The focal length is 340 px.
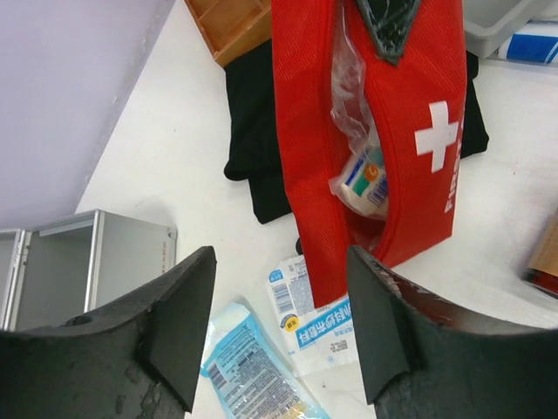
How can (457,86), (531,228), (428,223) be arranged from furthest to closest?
(531,228)
(428,223)
(457,86)

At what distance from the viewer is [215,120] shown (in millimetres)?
485

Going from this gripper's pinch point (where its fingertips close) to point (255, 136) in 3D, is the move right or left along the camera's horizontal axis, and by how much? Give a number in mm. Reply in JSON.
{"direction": "left", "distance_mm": 32}

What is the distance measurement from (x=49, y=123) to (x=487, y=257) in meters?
0.625

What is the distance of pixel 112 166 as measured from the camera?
580mm

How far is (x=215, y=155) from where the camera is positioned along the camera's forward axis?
468 millimetres

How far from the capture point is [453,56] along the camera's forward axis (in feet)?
0.558

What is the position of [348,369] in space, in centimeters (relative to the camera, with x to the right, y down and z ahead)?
(6.1, 15.2, 32.1)

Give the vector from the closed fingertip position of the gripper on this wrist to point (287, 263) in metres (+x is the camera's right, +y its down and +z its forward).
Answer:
(0.005, 0.038, 0.208)

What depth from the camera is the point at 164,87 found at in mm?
561

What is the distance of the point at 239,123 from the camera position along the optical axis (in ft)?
1.389

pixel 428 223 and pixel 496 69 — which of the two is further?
pixel 496 69

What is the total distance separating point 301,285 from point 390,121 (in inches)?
8.71

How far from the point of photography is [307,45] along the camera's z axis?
14.9cm

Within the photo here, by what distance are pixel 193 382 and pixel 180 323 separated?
29mm

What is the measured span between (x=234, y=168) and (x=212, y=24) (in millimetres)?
243

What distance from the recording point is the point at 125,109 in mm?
600

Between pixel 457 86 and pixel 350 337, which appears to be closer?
pixel 457 86

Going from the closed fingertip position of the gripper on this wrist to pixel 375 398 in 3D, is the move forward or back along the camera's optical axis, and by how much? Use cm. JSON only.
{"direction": "back", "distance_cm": 4.5}

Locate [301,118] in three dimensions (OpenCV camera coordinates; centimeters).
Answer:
(0.8, -4.5, 16.8)

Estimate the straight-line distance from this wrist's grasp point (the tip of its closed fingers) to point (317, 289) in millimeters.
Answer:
54

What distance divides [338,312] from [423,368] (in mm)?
260

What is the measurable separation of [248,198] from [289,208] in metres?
0.068

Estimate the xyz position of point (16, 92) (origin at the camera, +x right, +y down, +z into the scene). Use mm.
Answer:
(-388, -167, 487)

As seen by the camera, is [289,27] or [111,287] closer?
[289,27]

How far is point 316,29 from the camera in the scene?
0.145 metres

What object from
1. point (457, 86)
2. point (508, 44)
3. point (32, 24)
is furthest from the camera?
point (32, 24)
